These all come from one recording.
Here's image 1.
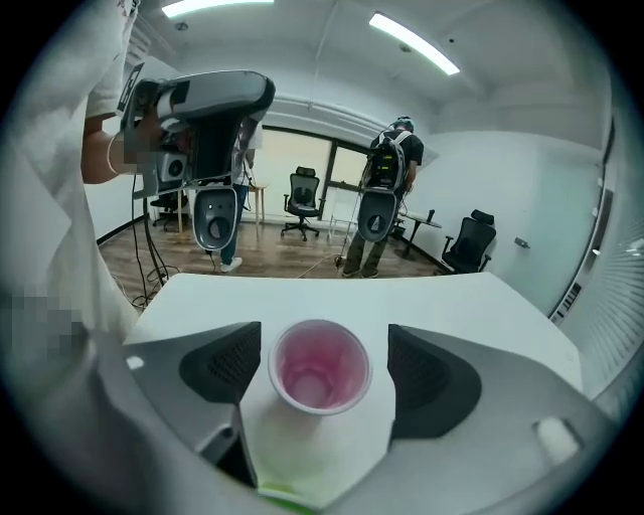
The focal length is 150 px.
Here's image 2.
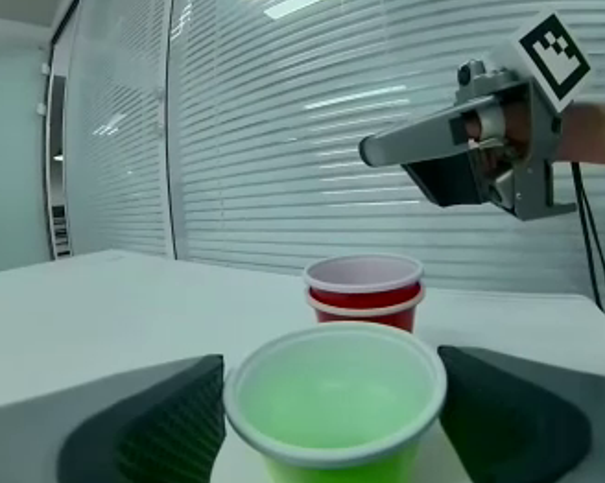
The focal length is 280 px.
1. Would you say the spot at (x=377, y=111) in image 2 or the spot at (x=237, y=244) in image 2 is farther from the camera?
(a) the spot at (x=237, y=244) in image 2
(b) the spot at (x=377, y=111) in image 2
(a)
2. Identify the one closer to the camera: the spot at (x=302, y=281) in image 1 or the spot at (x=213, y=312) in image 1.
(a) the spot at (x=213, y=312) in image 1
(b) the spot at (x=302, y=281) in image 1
(a)
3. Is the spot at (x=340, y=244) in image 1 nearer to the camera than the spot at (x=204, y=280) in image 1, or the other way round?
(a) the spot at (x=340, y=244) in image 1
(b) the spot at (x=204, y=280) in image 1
(b)
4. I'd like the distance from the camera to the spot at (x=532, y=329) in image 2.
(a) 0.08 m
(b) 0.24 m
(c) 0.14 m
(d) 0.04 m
(b)
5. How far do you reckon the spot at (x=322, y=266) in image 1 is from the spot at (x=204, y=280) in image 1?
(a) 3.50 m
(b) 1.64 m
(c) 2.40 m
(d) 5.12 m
(b)
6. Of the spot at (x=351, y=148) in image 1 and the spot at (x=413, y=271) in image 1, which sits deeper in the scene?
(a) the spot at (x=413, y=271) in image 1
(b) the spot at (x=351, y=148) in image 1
(b)
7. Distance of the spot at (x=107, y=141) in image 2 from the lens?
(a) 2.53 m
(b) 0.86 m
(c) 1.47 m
(b)
